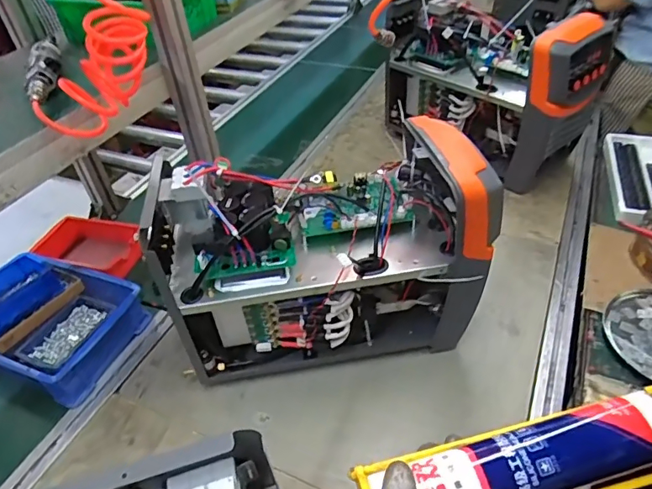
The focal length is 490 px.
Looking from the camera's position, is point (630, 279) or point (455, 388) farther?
point (630, 279)

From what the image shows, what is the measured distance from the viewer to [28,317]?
82.2 cm

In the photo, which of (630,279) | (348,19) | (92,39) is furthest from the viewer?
(348,19)

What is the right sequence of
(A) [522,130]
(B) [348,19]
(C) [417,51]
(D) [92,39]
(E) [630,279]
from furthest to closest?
(B) [348,19]
(C) [417,51]
(A) [522,130]
(E) [630,279]
(D) [92,39]

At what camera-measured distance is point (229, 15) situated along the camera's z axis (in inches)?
36.79

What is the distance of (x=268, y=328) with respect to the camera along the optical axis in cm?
72.5

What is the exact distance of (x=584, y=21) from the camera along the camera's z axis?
3.340ft

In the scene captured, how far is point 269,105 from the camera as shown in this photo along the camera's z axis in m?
1.553

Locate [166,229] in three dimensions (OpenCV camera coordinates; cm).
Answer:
(-20.3, -1.9, 62.0)

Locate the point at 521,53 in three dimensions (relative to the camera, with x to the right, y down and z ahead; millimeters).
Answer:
(453, -443, 1131)

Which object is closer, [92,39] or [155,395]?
[92,39]

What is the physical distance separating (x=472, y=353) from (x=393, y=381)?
135 millimetres

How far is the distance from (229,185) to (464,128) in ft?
2.324

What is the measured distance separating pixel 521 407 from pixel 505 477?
1.502 feet

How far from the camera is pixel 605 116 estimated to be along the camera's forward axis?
1390 mm

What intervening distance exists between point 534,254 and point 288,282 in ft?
1.839

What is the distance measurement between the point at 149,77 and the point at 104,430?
55.4 centimetres

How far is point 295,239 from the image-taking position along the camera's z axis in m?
0.714

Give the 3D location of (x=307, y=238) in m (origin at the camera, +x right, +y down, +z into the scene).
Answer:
(-0.026, -0.009, 0.706)

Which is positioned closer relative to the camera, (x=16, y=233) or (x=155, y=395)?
(x=155, y=395)

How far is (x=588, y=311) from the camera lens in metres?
0.826

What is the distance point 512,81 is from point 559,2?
1.900ft

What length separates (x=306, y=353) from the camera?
77.2 centimetres
